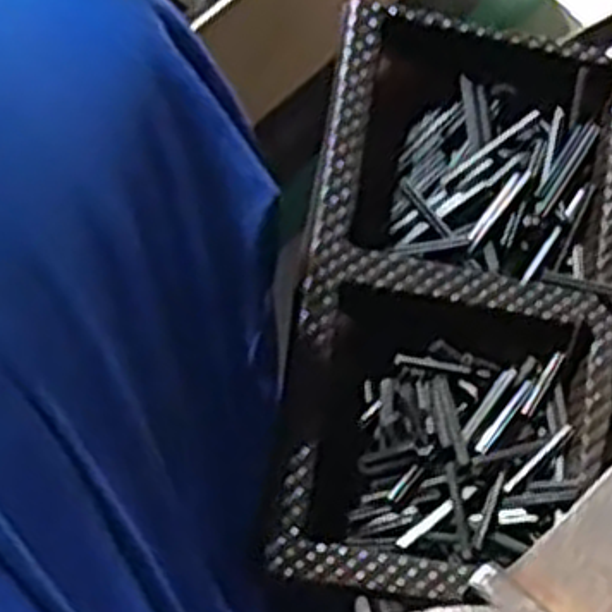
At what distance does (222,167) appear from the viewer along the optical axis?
36.9cm

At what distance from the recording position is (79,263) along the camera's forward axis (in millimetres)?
336

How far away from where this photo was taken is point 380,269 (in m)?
0.43

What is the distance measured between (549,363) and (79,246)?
0.18 m

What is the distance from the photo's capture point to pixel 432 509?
1.373ft

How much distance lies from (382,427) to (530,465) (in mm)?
56

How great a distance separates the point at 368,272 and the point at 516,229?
0.216ft

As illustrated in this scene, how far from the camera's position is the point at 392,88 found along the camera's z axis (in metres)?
0.48

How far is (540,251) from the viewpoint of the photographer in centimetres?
45.1

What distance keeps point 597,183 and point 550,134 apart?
0.03m

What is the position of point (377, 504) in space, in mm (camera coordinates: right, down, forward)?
(25, 71, 419)

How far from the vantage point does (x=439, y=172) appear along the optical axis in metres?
0.46

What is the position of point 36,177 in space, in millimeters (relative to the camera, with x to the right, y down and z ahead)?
(-71, -34, 332)

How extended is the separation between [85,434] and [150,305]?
0.137ft

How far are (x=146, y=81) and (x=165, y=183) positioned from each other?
0.094 ft

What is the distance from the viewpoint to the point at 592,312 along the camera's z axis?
427mm

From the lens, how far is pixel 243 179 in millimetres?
374

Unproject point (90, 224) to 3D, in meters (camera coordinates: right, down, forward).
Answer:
(-0.058, -0.022, 0.337)
